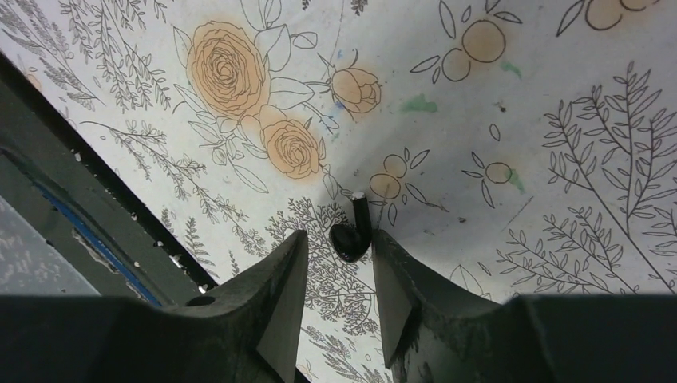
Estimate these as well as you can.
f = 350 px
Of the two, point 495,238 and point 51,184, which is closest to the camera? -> Closer: point 495,238
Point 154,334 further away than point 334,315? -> No.
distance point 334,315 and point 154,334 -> About 16.3 cm.
